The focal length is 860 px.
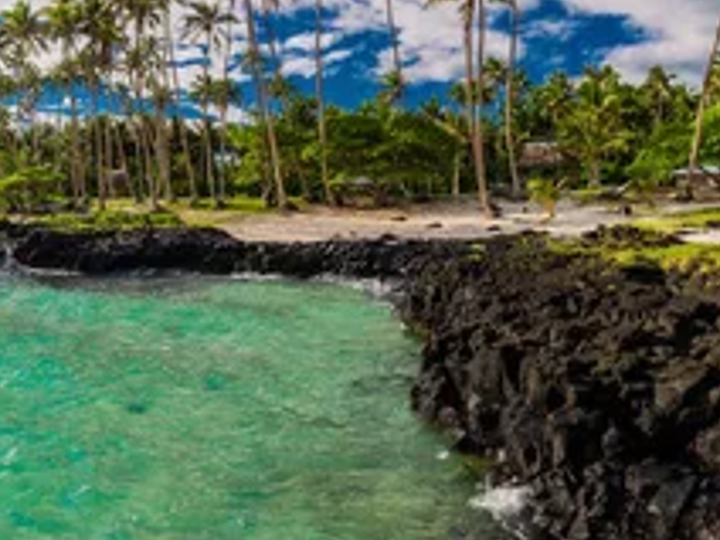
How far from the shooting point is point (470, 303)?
21.5 m

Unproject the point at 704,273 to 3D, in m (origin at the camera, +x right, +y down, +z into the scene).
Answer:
(6.76, -0.04, 20.87)

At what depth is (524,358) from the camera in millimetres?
14711

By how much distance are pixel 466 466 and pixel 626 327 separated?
180 inches

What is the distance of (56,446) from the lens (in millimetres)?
12562

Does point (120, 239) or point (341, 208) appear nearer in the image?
point (120, 239)

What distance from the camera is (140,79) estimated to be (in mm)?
68400

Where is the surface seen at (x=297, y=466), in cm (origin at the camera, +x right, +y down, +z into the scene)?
(-95, 269, 1229)

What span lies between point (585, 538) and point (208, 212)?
173ft

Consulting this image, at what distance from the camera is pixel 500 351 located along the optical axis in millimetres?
15078

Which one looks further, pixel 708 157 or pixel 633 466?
pixel 708 157

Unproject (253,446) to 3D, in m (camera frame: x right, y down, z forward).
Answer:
(-1.65, 2.62, 13.07)

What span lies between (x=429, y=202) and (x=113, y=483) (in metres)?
59.9

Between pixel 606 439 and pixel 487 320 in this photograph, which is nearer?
pixel 606 439

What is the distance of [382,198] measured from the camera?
71933mm

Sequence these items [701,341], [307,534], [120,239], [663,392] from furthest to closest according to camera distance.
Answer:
[120,239]
[701,341]
[663,392]
[307,534]

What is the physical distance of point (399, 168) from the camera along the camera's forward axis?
61.8m

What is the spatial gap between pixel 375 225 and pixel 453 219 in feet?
23.6

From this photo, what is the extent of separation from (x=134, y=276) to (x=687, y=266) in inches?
819

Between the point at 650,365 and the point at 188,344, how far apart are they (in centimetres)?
1063

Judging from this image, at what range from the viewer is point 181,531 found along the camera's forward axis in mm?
9844

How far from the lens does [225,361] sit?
19.1 metres

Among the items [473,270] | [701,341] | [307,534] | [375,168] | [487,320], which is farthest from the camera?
[375,168]
